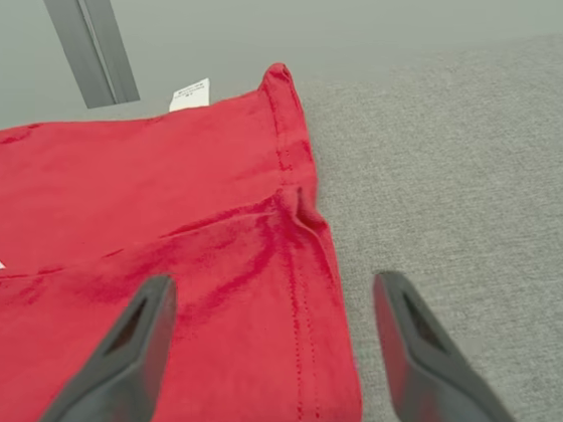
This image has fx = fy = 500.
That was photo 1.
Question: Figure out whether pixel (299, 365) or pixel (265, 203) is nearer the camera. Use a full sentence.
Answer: Checking pixel (265, 203) against pixel (299, 365), the one with less depth is pixel (299, 365).

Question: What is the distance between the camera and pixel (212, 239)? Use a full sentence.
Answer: Relative to the camera, pixel (212, 239) sits at a depth of 19.9 centimeters.

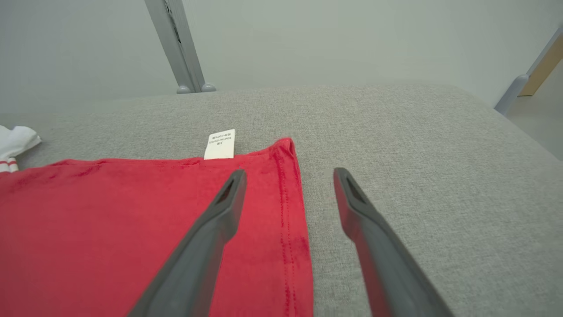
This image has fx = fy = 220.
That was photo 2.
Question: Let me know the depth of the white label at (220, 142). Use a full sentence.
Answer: Relative to the camera, the white label at (220, 142) sits at a depth of 20.1 centimeters.

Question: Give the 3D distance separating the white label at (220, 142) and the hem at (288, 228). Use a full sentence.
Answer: The 3D distance between the white label at (220, 142) and the hem at (288, 228) comes to 10.1 centimeters.

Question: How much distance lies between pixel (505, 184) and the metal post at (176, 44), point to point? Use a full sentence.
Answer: A string stretched from pixel (505, 184) to the metal post at (176, 44) would measure 63.3 centimeters.

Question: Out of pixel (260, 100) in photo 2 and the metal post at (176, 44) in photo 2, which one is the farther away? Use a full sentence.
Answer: Of pixel (260, 100) in photo 2 and the metal post at (176, 44) in photo 2, the more remote from the camera is the metal post at (176, 44) in photo 2.

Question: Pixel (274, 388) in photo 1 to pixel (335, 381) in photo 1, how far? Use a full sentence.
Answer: The 3D distance between pixel (274, 388) in photo 1 and pixel (335, 381) in photo 1 comes to 1.8 centimeters.

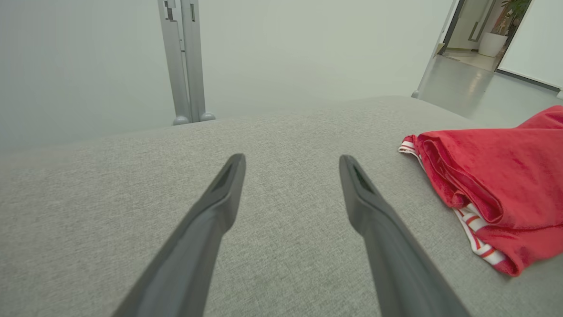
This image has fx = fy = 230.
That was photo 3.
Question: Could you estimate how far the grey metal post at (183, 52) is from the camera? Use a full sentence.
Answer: The picture puts the grey metal post at (183, 52) at a depth of 52.5 centimeters.

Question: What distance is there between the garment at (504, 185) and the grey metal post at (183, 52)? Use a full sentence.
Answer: The direct distance between the garment at (504, 185) and the grey metal post at (183, 52) works out to 60.8 centimeters.

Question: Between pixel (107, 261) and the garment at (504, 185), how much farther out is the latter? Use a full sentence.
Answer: Behind pixel (107, 261), at a greater camera distance, sits the garment at (504, 185), by 6.8 centimeters.

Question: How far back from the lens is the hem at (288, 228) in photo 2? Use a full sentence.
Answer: The distance from the camera to the hem at (288, 228) in photo 2 is 15.3 centimeters.

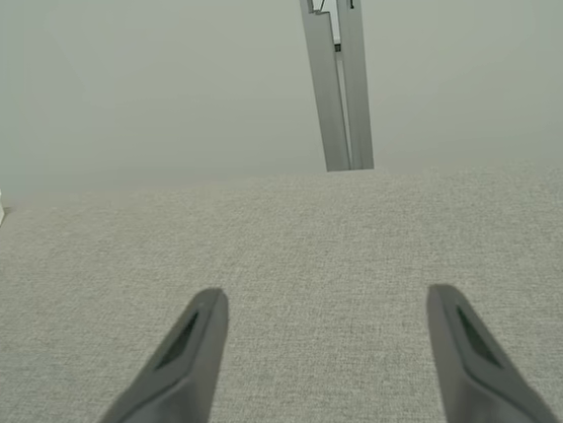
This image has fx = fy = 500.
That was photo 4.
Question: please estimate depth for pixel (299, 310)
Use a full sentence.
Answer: The range from the camera to pixel (299, 310) is 27.6 centimeters.

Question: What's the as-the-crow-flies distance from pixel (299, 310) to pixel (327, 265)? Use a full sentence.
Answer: The actual distance between pixel (299, 310) and pixel (327, 265) is close to 4.6 centimeters.

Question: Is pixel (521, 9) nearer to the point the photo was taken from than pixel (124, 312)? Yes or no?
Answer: no

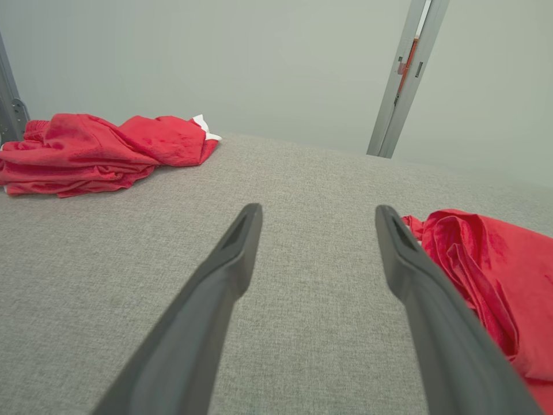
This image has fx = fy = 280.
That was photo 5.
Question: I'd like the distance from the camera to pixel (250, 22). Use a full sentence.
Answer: The estimated depth of pixel (250, 22) from the camera is 61.9 centimeters.

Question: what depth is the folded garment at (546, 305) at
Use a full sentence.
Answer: The folded garment at (546, 305) has a depth from the camera of 17.6 centimeters.

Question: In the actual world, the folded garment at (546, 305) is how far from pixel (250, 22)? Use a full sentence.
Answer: A straight line from the folded garment at (546, 305) to pixel (250, 22) would be 70.4 centimeters long.

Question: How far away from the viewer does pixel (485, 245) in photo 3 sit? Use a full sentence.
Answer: Relative to the camera, pixel (485, 245) in photo 3 sits at a depth of 19.8 centimeters.

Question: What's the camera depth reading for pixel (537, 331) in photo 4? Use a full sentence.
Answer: The distance from the camera to pixel (537, 331) in photo 4 is 23.1 centimeters.

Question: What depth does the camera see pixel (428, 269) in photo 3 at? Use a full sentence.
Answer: Relative to the camera, pixel (428, 269) in photo 3 sits at a depth of 5.8 centimeters.

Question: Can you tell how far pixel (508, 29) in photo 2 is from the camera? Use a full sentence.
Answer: Pixel (508, 29) in photo 2 is at a depth of 52.1 centimeters.

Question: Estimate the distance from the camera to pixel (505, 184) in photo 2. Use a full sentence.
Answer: In camera coordinates, pixel (505, 184) in photo 2 has a depth of 18.6 centimeters.

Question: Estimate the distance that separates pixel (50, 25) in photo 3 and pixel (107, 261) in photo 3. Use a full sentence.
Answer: Taking depth into account, pixel (50, 25) in photo 3 and pixel (107, 261) in photo 3 are 49.2 centimeters apart.

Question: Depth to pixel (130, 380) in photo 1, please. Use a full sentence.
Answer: The z-distance from the camera to pixel (130, 380) in photo 1 is 7.7 centimeters.

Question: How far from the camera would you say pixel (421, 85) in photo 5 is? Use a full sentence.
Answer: The range from the camera to pixel (421, 85) in photo 5 is 63.9 centimeters.

